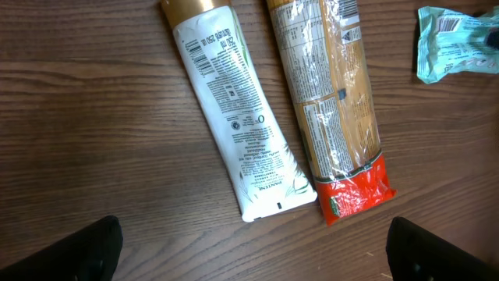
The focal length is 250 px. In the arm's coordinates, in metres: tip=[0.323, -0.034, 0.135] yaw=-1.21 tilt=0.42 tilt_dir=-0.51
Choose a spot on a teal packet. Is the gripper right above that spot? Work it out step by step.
Teal packet: pixel (454, 51)
Where the gripper would land: (197, 148)
Gap right in the picture ≈ 0.281 m
Gap up in the picture ≈ 0.100 m
Picture right, in the arm's axes = (cos(yaw), sin(yaw)) = (cos(-1.21), sin(-1.21)) = (0.353, -0.936)
Picture up, in the arm's axes = (-sin(yaw), cos(yaw)) = (0.936, 0.353)
Move = gap right × picture right + gap up × picture up = 0.281 × (0.353, -0.936) + 0.100 × (0.936, 0.353) = (0.193, -0.228) m
Goal = tip + move = (0.323, -0.034) + (0.193, -0.228) = (0.516, -0.262) m
Distance to move = √(0.193² + (-0.228)²) = 0.299 m
Lined up (within 0.02 m)? 0.299 ≥ 0.02, so no
